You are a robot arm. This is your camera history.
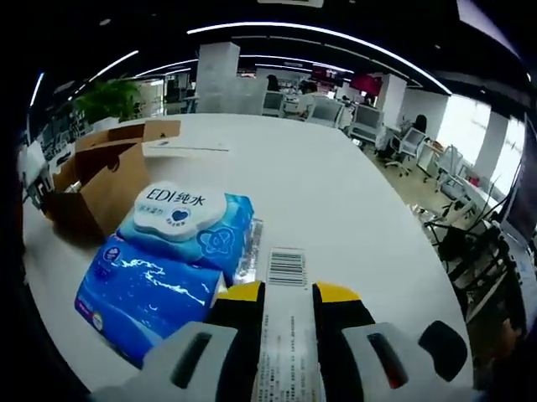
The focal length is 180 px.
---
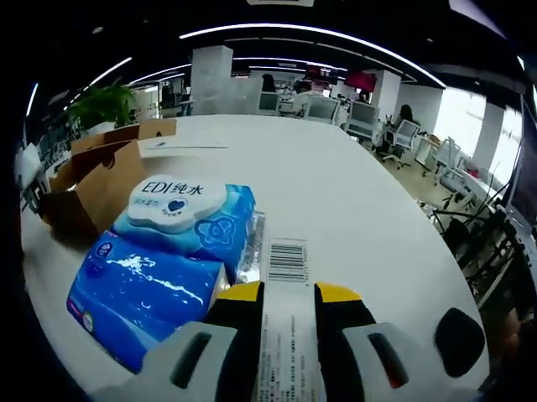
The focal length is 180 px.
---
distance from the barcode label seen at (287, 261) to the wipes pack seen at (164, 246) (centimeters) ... 12.3
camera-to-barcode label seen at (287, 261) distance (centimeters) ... 18.2
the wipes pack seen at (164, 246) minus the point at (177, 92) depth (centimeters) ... -396.7
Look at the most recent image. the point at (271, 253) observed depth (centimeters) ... 18.8
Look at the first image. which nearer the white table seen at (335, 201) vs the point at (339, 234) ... point at (339, 234)
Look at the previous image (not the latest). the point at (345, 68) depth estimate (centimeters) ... 417.1
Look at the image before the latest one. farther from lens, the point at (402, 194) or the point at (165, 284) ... point at (402, 194)
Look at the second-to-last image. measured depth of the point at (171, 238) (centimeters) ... 12.8
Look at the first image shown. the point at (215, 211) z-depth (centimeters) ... 15.6
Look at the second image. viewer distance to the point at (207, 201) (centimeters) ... 14.1
